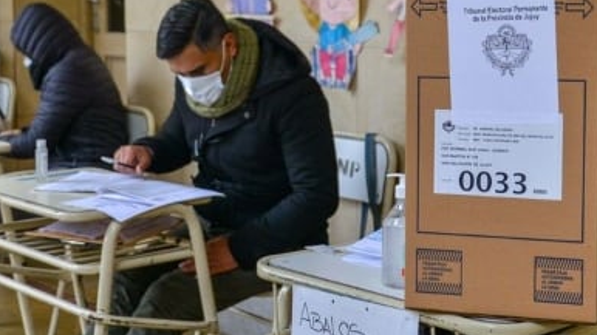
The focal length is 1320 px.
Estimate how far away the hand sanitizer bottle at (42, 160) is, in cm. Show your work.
Opposite edges: (41, 138), (41, 177)
Real size ≈ 10.1 cm
Size in pixels = 177 − 138 = 39 px
Depth = focal length × real size / size in pixels = 1320 × 10.1 / 39 = 341.8 cm
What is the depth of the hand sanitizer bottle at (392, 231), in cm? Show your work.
Opposite edges: (395, 174), (395, 289)
Real size ≈ 19.1 cm
Size in pixels = 289 − 174 = 115 px
Depth = focal length × real size / size in pixels = 1320 × 19.1 / 115 = 219.2 cm
